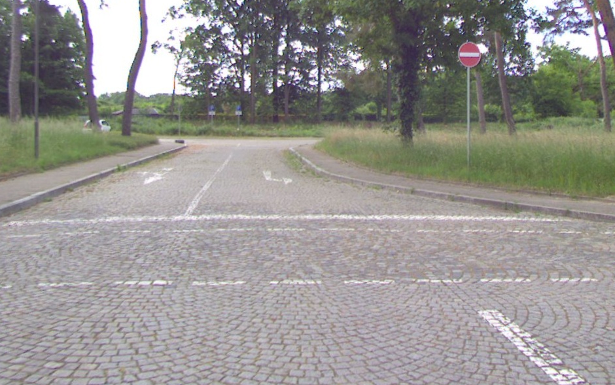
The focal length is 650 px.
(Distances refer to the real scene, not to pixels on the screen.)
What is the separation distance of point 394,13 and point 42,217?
40.9 feet

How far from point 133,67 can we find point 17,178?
825 inches

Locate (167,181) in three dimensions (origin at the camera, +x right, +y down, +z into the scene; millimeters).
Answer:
(-3370, -269, 15834)

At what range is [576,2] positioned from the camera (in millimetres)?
57906

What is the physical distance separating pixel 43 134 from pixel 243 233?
16254mm

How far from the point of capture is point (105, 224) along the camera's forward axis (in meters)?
9.66

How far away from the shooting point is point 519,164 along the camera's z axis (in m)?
14.3

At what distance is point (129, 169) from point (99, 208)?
8.23 meters

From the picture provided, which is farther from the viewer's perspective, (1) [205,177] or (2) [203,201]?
(1) [205,177]

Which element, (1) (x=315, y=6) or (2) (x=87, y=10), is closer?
(1) (x=315, y=6)

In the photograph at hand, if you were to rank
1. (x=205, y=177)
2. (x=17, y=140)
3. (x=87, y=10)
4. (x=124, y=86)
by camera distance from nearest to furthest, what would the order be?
(x=205, y=177) → (x=17, y=140) → (x=124, y=86) → (x=87, y=10)

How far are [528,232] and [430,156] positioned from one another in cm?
903

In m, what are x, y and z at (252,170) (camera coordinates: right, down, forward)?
(-1.62, -0.64, 19.63)

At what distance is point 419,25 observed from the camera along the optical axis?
2022cm

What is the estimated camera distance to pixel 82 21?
4032 centimetres

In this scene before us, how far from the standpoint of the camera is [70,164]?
20.1 meters

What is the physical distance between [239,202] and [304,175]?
7211 mm

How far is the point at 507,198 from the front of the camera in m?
12.7

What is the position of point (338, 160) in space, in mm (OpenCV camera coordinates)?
(1139, -1096, 23248)

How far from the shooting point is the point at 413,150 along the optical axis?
18.7 metres

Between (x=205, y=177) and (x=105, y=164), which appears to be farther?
(x=105, y=164)

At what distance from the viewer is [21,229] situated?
9477mm

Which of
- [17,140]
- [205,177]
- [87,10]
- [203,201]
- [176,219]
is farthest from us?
[87,10]
